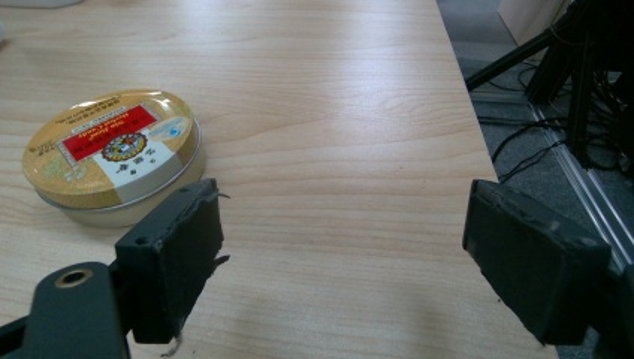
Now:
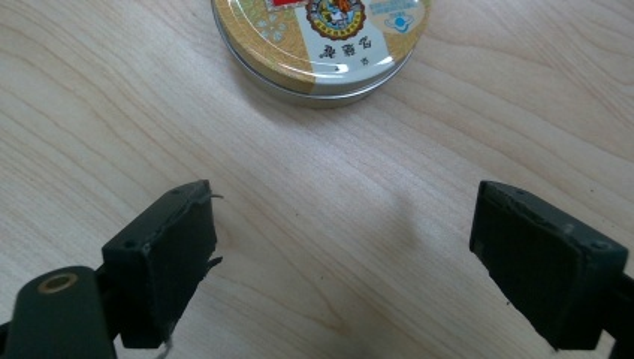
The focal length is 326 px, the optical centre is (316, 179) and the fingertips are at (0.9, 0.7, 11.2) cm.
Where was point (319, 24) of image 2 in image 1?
[113, 157]
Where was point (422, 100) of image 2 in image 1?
[236, 177]
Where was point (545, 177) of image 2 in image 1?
[360, 177]
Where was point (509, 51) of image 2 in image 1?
[287, 124]
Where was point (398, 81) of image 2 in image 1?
[212, 174]
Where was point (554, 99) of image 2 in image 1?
[335, 133]
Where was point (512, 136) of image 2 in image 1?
[318, 165]
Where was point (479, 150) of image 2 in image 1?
[297, 185]
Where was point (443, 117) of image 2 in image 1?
[258, 179]
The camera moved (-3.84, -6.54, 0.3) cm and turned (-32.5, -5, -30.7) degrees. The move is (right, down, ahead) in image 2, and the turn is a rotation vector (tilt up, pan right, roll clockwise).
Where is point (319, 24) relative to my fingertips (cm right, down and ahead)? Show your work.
Same point in image 1: (113, 157)
Lens distortion: small
With the camera's turn undone = (113, 157) rotated by (32.5, 5, 30.7) degrees = (196, -183)
Parallax in y = -183 - 24 = -207 px
Pixels from centre = -183 - 179 = -362 px
Depth = (focal length · move down - pixels from centre · move ahead) / parallax = (326 · (-6.54) - (-362) · 0.3) / (-207) = (-2132.04 - (-108.6)) / (-207) = -2023.44 / (-207) = 9.8 cm
Right of the camera = (x - centre x) · depth / focal length = (319 - 316) · 9.8 / 326 = 0.1 cm
Down from the camera = (y - centre y) · depth / focal length = (24 - 179) · 9.8 / 326 = -4.7 cm
From the fingertips = (right, down, depth) - fingertips = (0.1, -4.7, 9.8) - (0.9, 0.7, 11.2) = (-0.8, -5.4, -1.4) cm
Between the fingers? no
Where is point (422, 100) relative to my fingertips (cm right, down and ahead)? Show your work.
Same point in image 1: (236, 177)
Lens distortion: small
With the camera's turn undone = (236, 177) rotated by (32.5, 5, 30.7) degrees = (322, -65)
Parallax in y = -65 - 100 = -165 px
Pixels from centre = -65 - 179 = -244 px
Depth = (focal length · move down - pixels from centre · move ahead) / parallax = (326 · (-6.54) - (-244) · 0.3) / (-165) = (-2132.04 - (-73.2)) / (-165) = -2058.84 / (-165) = 12.5 cm
Right of the camera = (x - centre x) · depth / focal length = (422 - 316) · 12.5 / 326 = 4.1 cm
Down from the camera = (y - centre y) · depth / focal length = (100 - 179) · 12.5 / 326 = -3.0 cm
From the fingertips = (right, down, depth) - fingertips = (4.1, -3.0, 12.5) - (0.9, 0.7, 11.2) = (3.2, -3.7, 1.3) cm
Between the fingers? no
